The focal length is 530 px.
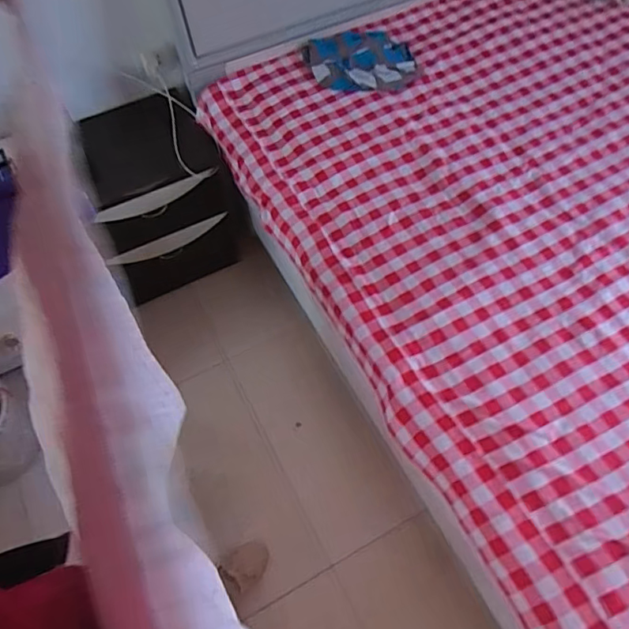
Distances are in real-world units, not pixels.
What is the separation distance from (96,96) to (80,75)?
0.228 ft

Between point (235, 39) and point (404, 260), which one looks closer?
point (404, 260)

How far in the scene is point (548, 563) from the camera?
0.761m

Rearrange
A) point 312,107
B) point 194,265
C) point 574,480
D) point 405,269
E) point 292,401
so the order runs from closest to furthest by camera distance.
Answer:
point 574,480, point 405,269, point 312,107, point 292,401, point 194,265

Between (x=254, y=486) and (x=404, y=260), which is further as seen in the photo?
(x=254, y=486)

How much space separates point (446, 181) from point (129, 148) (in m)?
0.776

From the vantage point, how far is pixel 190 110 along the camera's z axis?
1299 millimetres

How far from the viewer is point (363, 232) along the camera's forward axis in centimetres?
108.9

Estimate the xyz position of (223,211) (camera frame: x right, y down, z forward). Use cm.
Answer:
(-24.1, -27.3, 139.4)

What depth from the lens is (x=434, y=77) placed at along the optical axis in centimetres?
128.7

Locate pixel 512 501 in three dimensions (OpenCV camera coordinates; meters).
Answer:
(0.299, 0.281, 0.807)

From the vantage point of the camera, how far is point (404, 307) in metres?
0.990

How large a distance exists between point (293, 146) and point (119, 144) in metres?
0.457

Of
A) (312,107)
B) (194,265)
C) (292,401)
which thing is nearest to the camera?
(312,107)

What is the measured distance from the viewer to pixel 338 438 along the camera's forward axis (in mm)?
1350

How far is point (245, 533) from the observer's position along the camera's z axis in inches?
49.81

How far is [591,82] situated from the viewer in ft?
4.177

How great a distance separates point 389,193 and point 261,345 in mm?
571

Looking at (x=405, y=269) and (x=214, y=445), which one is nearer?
(x=405, y=269)

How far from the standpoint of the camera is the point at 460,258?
1030mm

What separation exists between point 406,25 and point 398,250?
0.736 m

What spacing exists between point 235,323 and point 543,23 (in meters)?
1.142

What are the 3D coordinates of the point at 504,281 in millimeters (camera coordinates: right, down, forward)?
(357, -62, 997)
